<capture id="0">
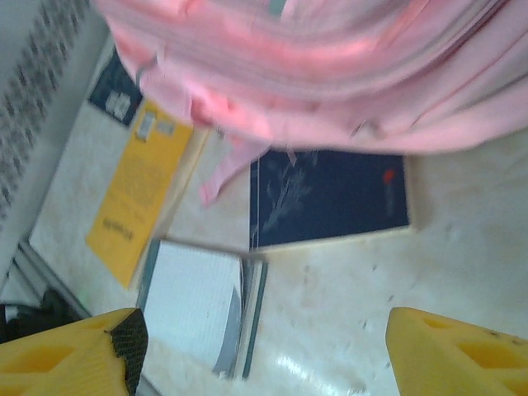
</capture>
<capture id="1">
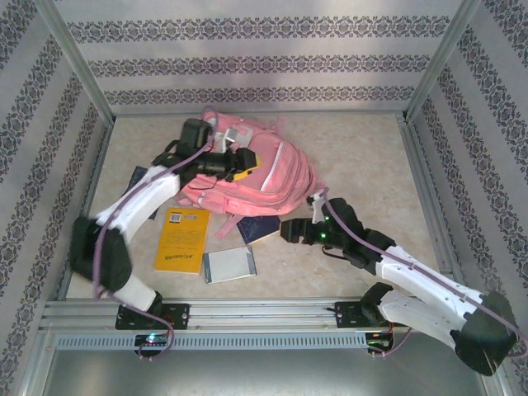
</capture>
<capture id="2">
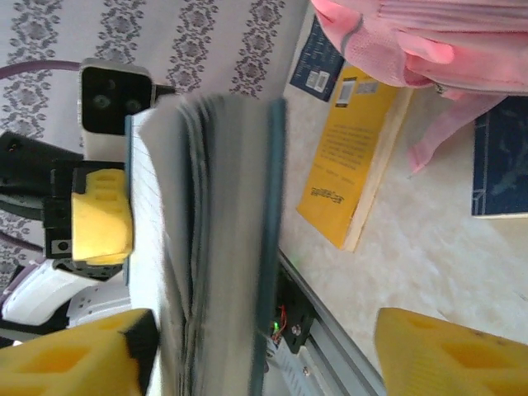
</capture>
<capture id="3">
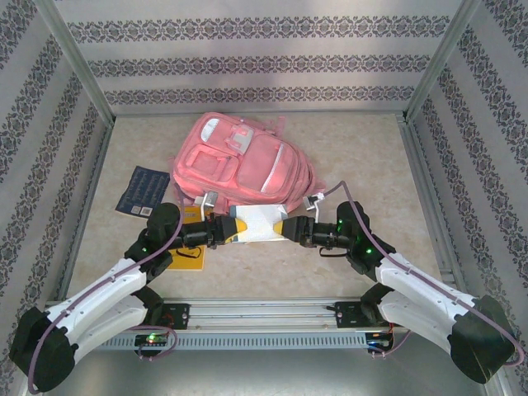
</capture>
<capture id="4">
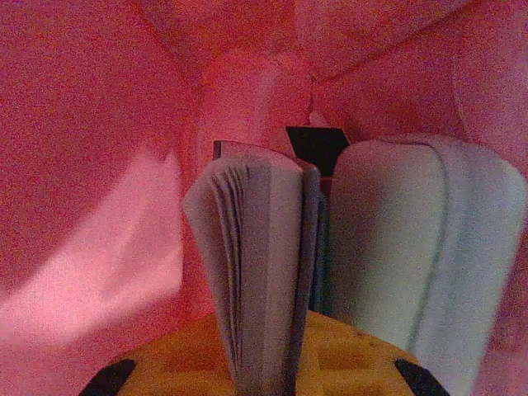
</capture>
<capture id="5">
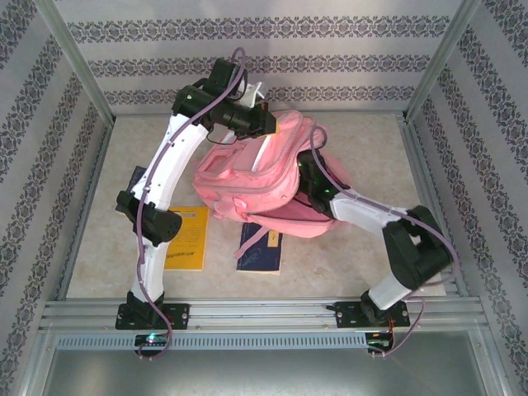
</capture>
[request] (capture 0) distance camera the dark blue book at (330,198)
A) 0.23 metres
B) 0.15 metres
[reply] A
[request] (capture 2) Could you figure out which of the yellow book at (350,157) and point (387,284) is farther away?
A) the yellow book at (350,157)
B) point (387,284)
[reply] A
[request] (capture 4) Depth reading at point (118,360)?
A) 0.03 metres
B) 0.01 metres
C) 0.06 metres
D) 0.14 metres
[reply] C
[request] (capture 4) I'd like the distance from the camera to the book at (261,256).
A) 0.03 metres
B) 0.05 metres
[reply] B
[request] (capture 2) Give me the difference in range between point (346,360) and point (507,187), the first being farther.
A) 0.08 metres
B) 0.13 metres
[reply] B
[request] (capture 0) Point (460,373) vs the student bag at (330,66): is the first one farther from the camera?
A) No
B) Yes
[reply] A
